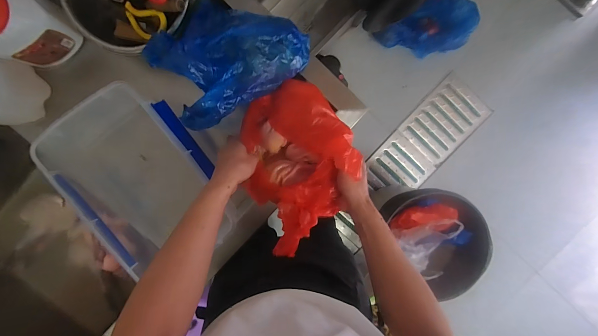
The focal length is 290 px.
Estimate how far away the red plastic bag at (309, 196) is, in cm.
57.2
